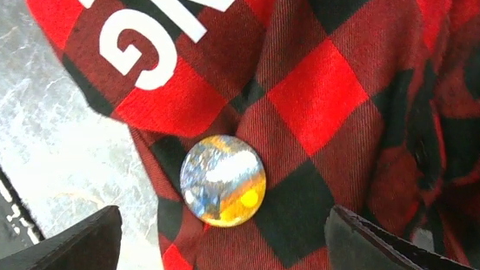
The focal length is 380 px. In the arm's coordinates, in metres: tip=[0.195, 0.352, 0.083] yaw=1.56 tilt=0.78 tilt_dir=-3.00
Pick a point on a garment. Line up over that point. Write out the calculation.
Garment: pixel (396, 72)
Where the gripper would land: (232, 198)
Offset right in the picture: about 0.068 m
Offset up in the picture: about 0.057 m
Picture right, in the arm's axes = (cos(yaw), sin(yaw)) = (cos(1.56), sin(1.56)) = (0.011, 1.000)
Picture up, in the arm's axes = (-sin(yaw), cos(yaw)) = (-1.000, 0.011)
Move = offset right * picture right + offset up * picture up = 0.068 * (0.011, 1.000) + 0.057 * (-1.000, 0.011) = (-0.056, 0.069) m
Goal = tip + move = (0.195, 0.352) + (-0.056, 0.069) = (0.139, 0.421) m
Length of the move = sqrt((-0.056)^2 + 0.069^2) = 0.089 m
Lined up already (within 0.02 m)? 0.089 >= 0.02, so no
